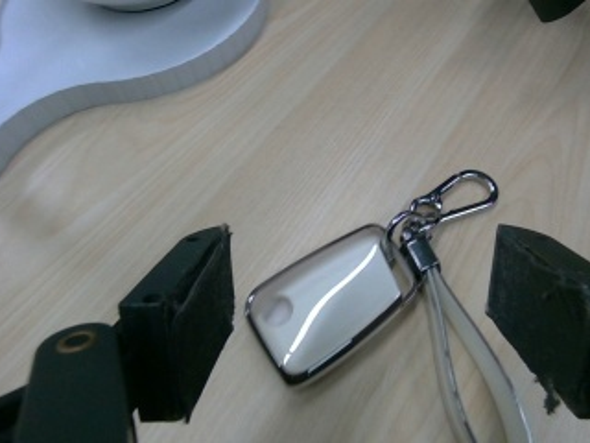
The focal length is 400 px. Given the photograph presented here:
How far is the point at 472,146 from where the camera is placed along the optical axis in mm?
198

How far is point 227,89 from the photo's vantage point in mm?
235

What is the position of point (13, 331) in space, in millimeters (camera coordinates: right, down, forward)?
(-115, 45, 175)

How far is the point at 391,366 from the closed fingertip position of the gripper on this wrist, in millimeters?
64

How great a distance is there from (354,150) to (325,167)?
18mm

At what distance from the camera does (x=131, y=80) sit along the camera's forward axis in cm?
22.7

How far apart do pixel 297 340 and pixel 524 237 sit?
0.294ft

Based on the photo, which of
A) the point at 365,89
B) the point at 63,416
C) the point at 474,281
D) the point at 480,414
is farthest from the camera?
the point at 365,89

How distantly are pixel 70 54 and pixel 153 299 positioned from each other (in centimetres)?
23.0

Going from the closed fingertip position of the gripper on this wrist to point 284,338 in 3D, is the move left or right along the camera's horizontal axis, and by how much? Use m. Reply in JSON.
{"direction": "left", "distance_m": 0.024}

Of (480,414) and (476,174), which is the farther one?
(476,174)

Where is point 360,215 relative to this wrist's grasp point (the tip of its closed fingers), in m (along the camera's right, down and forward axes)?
(0.011, -0.011, 0.073)

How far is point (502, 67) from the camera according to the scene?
8.83 inches

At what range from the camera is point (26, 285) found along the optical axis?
0.607ft

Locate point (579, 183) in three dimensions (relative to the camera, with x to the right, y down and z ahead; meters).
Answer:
(0.138, -0.018, 0.181)

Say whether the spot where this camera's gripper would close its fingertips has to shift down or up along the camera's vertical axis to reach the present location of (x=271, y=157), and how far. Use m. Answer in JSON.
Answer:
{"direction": "up", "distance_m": 0.040}

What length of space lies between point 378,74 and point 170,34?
12.6 centimetres

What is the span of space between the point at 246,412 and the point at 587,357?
0.119 metres

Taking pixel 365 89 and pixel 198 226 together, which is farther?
pixel 365 89

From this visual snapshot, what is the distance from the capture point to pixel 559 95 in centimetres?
20.9

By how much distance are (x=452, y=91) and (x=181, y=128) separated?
15.2cm

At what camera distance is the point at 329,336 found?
0.485 feet

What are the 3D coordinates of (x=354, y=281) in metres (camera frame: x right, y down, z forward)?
(0.024, 0.024, 0.157)

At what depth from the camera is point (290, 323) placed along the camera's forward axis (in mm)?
152

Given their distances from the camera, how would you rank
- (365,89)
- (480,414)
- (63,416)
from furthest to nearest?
(365,89)
(480,414)
(63,416)

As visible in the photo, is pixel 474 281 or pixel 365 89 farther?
pixel 365 89

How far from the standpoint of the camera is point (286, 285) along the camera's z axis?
0.158 metres
